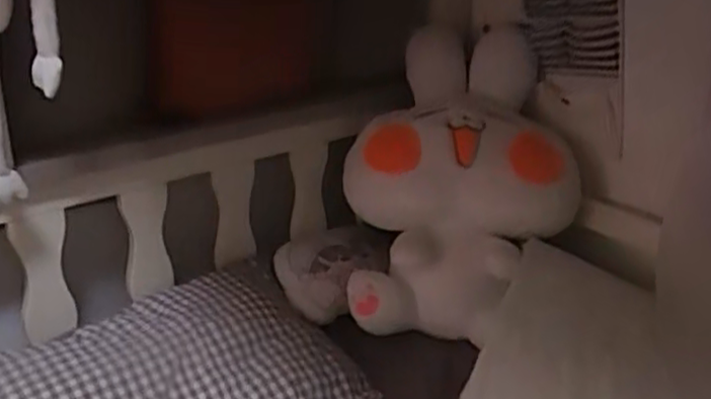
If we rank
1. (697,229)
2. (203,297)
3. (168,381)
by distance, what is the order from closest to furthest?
(168,381), (203,297), (697,229)

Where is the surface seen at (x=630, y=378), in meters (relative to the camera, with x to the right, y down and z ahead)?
(0.459, 0.298, 1.251)

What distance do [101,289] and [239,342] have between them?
0.41 m

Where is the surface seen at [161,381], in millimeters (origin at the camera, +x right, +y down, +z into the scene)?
(-315, 295, 1217)

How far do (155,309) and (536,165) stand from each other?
0.76m

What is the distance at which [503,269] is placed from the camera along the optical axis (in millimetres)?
1470

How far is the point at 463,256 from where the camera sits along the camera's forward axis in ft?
4.83

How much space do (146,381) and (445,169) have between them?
26.10 inches

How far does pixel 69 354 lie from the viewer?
120.5 cm

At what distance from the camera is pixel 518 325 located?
131.8cm

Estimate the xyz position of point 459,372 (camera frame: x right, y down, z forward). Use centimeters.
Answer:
(19.4, 32.2, 139.9)

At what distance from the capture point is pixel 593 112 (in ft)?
4.93

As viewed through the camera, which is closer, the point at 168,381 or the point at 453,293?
the point at 168,381

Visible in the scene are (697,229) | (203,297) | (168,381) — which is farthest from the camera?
(697,229)

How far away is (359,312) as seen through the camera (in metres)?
1.46

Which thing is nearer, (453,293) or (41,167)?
(41,167)

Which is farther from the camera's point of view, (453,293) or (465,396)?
(453,293)

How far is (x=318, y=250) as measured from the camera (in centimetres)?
160.2

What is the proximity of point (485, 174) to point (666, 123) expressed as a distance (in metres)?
0.36

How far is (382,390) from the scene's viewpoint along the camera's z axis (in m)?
1.36

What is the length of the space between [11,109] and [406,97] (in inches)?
31.64

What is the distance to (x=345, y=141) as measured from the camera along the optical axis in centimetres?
172.5

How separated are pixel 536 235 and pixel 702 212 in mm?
393
